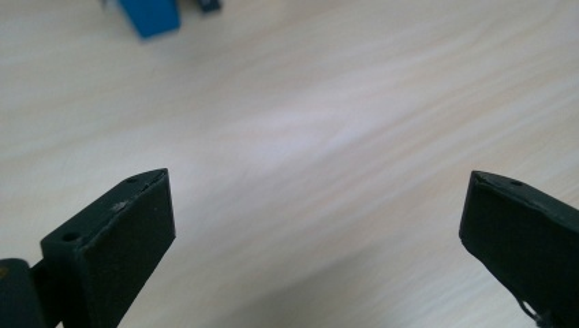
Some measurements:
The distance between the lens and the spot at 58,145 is 15.0 cm.
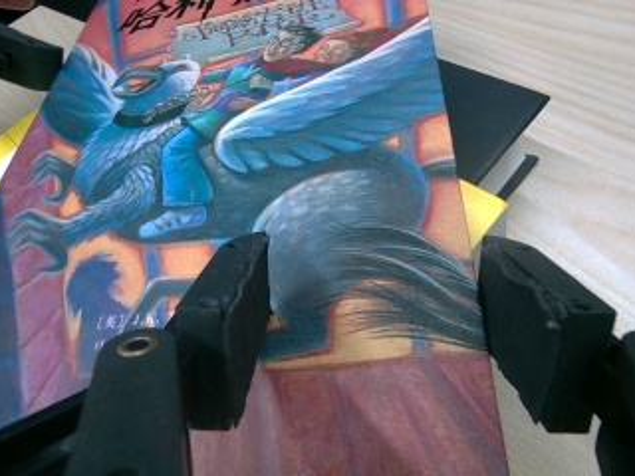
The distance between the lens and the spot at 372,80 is 12.9 cm.
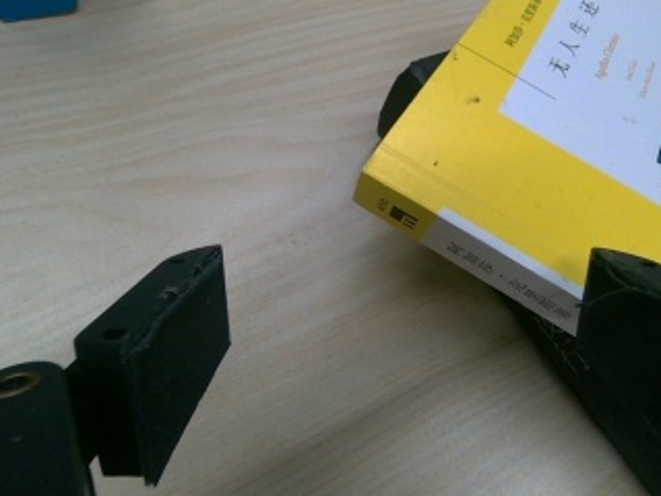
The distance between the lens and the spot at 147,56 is 18.1 cm.
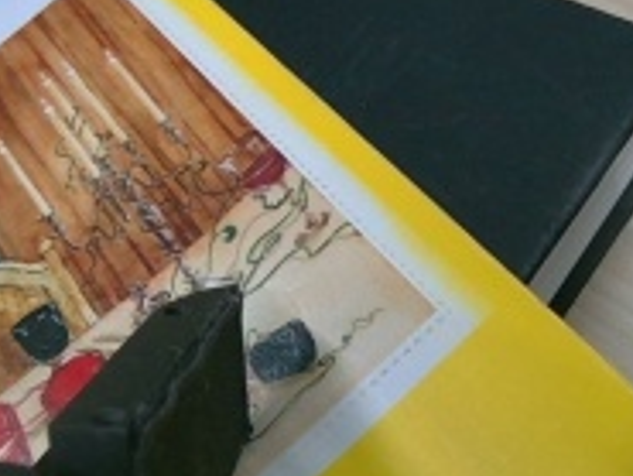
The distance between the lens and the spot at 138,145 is 13.7 cm.
